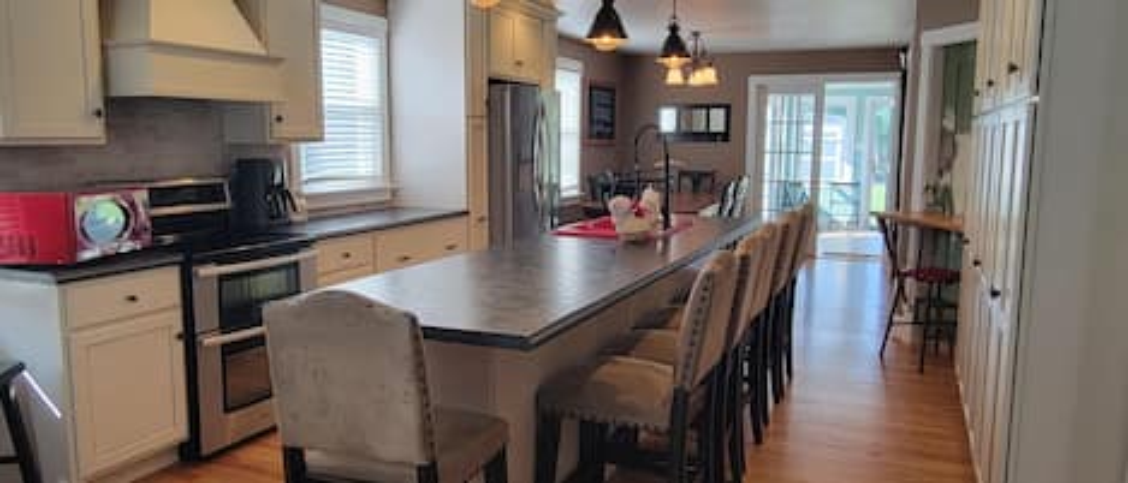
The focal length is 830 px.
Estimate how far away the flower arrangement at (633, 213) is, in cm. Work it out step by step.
Edge pixels: (649, 185), (649, 239)
Actual span ≈ 24.5 cm
Apparent span = 239 − 185 = 54 px
Depth = focal length × actual span ÷ apparent span = 830 × 24.5 ÷ 54 = 376.6 cm
